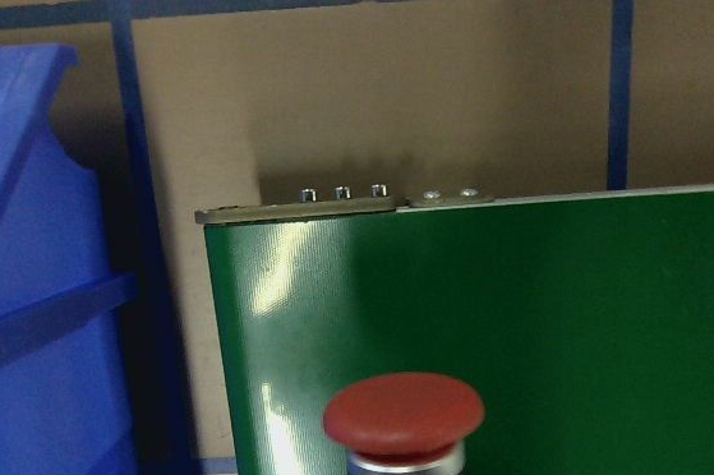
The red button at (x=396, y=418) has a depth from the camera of 139 millimetres.
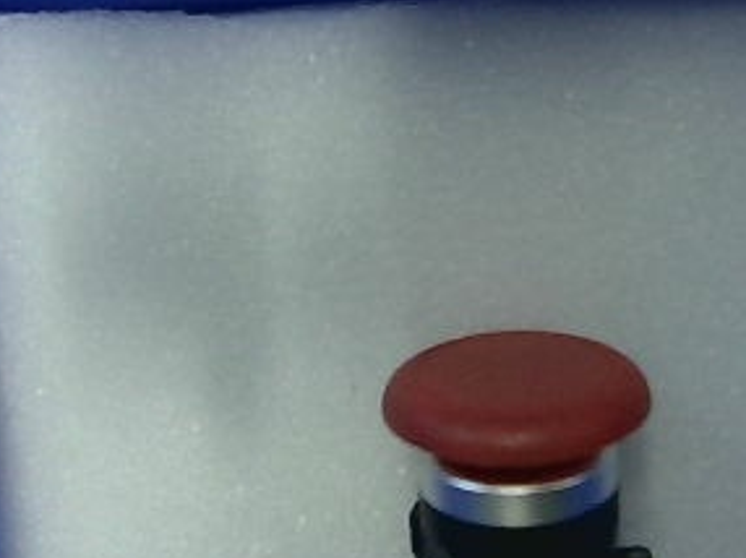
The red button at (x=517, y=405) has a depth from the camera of 164 millimetres.
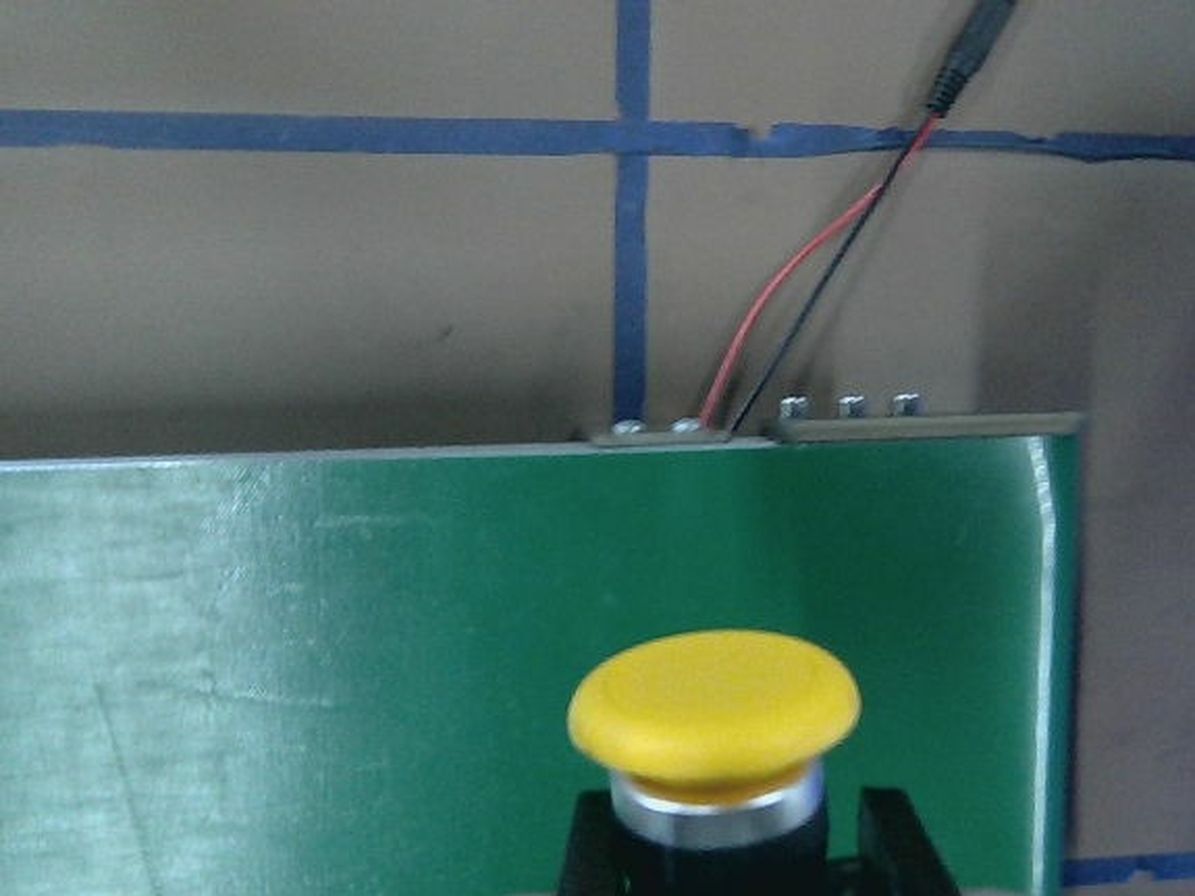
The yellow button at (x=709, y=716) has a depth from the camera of 142 millimetres.
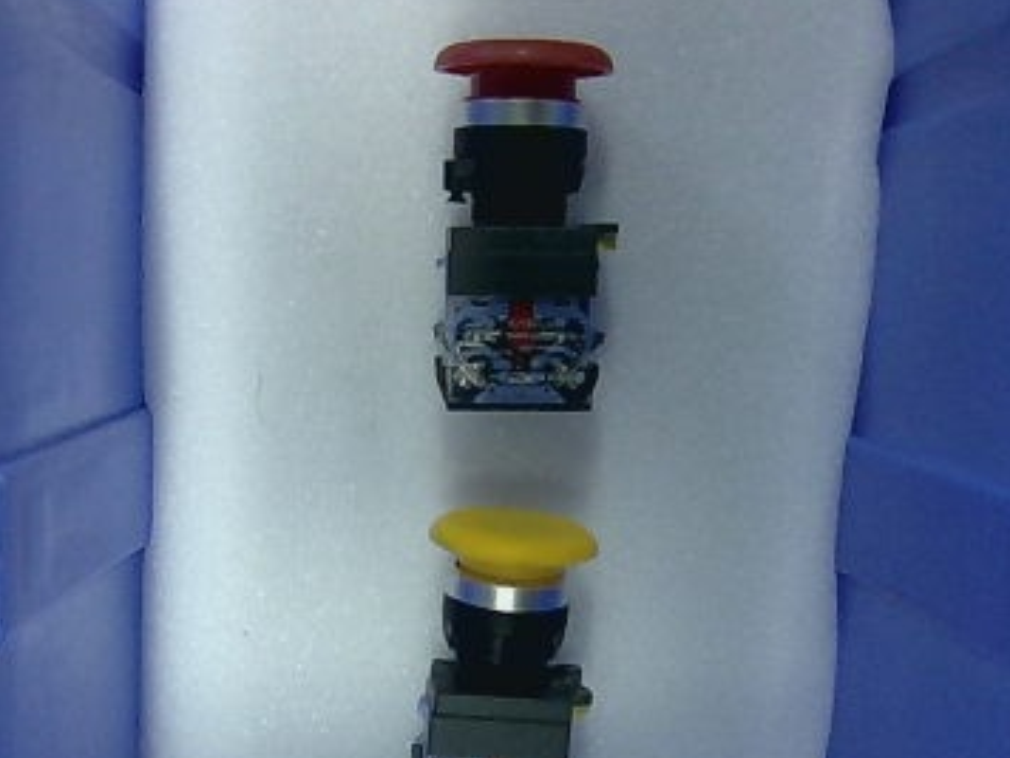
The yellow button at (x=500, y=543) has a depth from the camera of 293 millimetres.
